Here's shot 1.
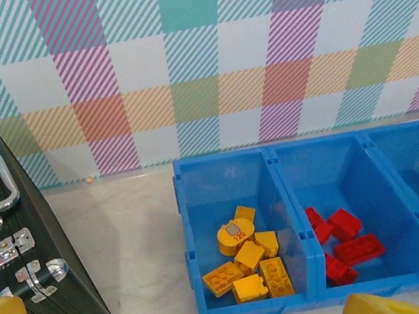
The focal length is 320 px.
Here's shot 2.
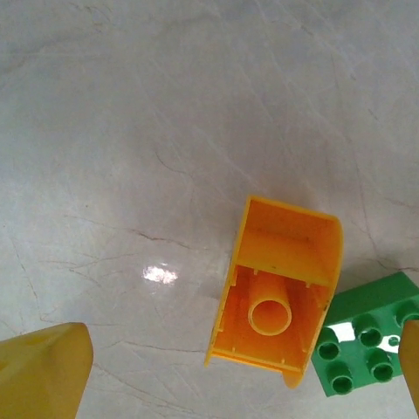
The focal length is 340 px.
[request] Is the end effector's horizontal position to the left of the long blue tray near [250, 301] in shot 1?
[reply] yes
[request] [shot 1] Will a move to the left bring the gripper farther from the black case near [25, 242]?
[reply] no
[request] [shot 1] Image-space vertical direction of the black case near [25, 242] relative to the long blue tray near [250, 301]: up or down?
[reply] up
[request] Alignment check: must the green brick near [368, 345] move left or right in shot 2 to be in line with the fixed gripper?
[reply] left
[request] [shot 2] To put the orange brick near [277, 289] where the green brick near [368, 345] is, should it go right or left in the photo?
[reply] right
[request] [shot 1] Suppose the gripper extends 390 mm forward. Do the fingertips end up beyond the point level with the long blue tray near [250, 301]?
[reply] yes
